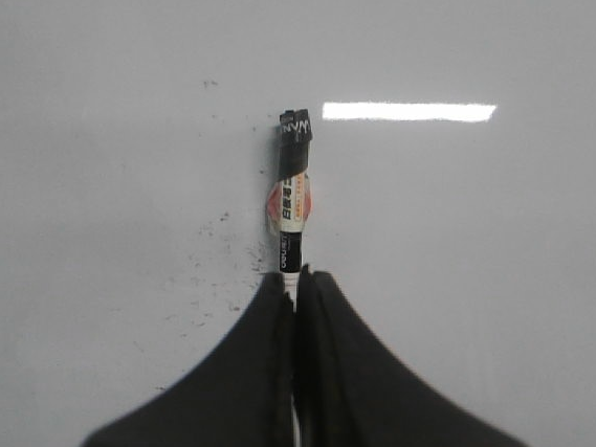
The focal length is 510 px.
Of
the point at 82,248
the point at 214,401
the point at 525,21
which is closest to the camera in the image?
the point at 214,401

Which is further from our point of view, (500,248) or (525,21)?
(500,248)

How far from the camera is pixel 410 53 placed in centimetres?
33.6

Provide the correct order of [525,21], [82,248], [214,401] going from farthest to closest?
[82,248] → [525,21] → [214,401]

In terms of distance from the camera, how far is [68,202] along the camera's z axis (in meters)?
0.354

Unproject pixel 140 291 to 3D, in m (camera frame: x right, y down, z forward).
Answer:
(-0.111, 0.048, 0.369)

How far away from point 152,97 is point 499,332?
0.293m

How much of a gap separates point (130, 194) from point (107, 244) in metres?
0.039

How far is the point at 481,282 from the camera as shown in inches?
14.61

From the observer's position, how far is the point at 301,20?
0.331 m

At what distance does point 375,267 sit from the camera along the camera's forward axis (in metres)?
0.368

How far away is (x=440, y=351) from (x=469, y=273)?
6.1 cm

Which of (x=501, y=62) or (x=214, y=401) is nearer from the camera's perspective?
(x=214, y=401)

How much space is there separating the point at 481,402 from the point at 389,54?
259 mm

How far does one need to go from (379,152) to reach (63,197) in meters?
0.217

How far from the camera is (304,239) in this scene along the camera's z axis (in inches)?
14.30

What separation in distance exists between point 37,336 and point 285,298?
327 mm

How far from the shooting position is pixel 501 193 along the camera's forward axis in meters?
0.357

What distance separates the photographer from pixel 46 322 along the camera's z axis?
373mm

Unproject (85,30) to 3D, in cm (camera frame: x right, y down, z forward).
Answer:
(-13.7, -12.4, 33.0)

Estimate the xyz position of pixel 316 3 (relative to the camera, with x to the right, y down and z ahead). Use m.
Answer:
(0.012, -0.143, 0.329)

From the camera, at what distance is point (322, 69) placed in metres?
0.338

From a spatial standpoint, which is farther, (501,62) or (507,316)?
(507,316)
